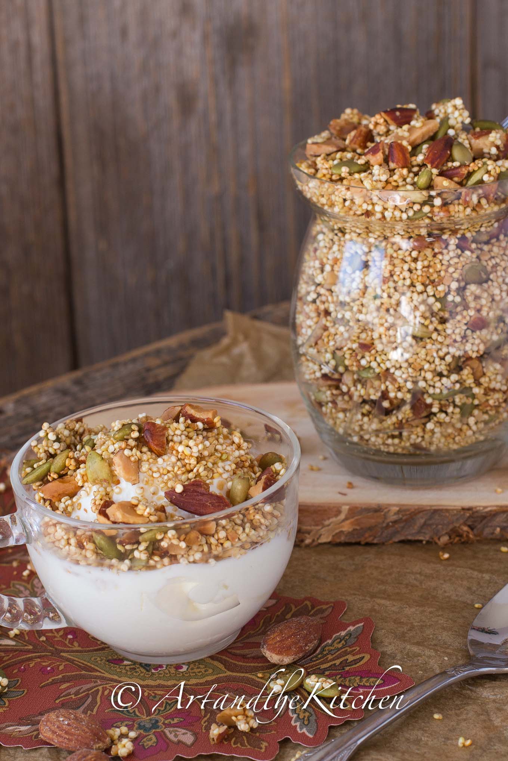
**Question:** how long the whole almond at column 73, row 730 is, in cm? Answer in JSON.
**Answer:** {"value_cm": 2.4}

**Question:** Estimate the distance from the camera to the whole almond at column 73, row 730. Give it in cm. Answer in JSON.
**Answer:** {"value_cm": 42.4}

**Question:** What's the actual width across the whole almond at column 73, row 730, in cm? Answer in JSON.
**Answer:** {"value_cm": 1.3}

